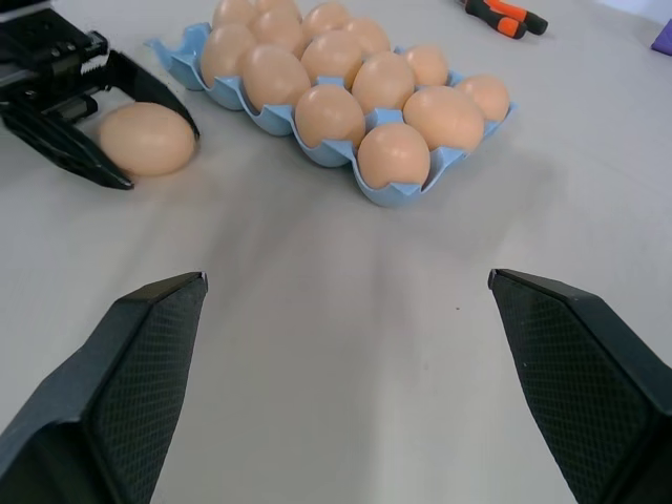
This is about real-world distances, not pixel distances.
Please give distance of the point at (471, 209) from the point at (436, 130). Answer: Approx. 5.2 cm.
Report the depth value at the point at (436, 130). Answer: Approx. 24.3 cm.
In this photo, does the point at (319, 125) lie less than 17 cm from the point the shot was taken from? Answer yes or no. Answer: No.
